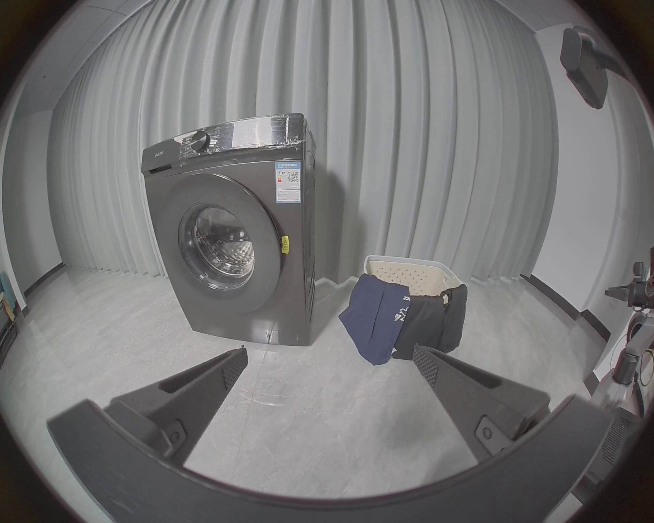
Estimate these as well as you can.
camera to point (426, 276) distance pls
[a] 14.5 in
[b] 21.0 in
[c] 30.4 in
[c] 30.4 in
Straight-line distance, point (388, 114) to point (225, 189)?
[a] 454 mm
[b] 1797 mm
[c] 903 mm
[c] 903 mm
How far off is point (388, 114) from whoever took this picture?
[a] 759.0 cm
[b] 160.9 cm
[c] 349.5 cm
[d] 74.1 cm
[d] 74.1 cm
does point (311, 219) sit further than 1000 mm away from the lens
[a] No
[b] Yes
[a] No
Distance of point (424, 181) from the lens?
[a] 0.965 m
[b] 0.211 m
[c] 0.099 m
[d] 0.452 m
[a] 0.965 m
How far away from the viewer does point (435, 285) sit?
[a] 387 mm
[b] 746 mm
[b] 746 mm
